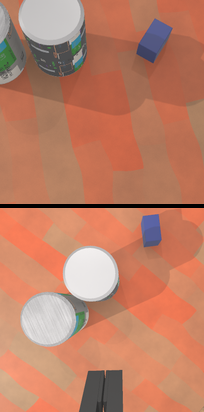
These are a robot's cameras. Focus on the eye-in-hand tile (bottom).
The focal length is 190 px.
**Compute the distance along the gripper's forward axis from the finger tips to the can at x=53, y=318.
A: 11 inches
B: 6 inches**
B

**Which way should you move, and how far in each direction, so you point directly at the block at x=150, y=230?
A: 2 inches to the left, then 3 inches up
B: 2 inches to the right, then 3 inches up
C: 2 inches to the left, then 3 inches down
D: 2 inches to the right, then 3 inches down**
B

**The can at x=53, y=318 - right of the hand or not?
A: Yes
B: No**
B

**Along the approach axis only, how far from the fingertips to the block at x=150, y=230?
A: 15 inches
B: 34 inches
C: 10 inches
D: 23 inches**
C

